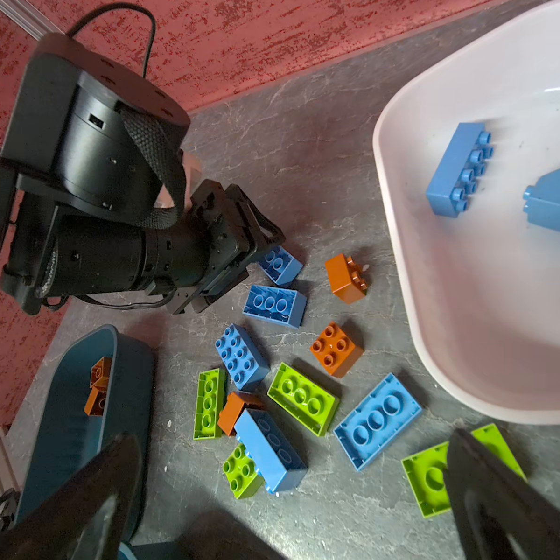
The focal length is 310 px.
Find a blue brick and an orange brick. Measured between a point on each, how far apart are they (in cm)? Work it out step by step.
Blue brick: at (387, 409), depth ≈ 23.4 cm
Orange brick: at (344, 271), depth ≈ 27.3 cm
Offset in the image plane ≈ 10.0 cm
Depth offset = 27.3 - 23.4 = 3.9 cm
Straight-line distance = sqrt(offset in the image plane^2 + depth offset^2) = sqrt(10.0^2 + 3.9^2) = 10.7 cm
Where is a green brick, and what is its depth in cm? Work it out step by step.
Pixel: (294, 391)
Edge pixels: (292, 415), (313, 382)
Apparent span = sqrt((313 - 292)^2 + (415 - 382)^2) = 39 px
True span ≈ 3.3 cm
Depth = focal length * true span / apparent span = 310 * 3.3 / 39 = 26.2 cm
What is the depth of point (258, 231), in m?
0.255
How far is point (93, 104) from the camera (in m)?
0.139
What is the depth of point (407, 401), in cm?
22.9
